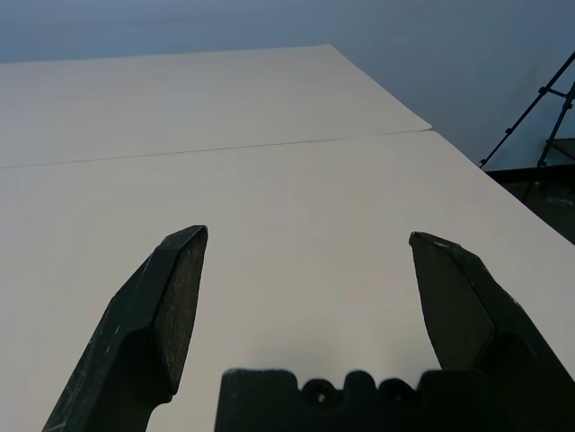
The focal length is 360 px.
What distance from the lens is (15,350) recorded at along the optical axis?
21.3 cm

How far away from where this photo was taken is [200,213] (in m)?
0.32

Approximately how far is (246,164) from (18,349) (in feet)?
0.84

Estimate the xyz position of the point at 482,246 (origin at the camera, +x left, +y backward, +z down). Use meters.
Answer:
(-0.152, -0.267, 0.023)

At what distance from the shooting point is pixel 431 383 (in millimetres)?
61

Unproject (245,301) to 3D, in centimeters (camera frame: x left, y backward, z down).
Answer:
(2.5, -23.6, 5.8)

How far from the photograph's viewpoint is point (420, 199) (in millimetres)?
320

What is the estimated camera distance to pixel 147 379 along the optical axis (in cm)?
7.4

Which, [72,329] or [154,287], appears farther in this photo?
[72,329]

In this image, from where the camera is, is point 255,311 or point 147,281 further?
point 255,311

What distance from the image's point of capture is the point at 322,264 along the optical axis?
26.1cm

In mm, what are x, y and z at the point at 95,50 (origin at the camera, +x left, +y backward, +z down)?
(421, -787, -370)

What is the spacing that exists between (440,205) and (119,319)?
11.68 inches

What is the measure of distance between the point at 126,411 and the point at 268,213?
253mm

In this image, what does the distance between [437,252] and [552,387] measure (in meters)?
0.04

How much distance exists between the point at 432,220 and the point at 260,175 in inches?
6.83

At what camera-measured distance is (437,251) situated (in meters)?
0.10

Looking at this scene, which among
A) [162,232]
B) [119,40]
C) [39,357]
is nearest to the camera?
[39,357]

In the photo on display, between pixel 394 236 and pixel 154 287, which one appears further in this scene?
pixel 394 236

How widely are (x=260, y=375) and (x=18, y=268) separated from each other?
293 mm

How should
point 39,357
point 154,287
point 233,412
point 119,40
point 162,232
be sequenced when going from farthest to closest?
1. point 119,40
2. point 162,232
3. point 39,357
4. point 154,287
5. point 233,412

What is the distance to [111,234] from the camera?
0.991 feet

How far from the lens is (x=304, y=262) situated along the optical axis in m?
0.26
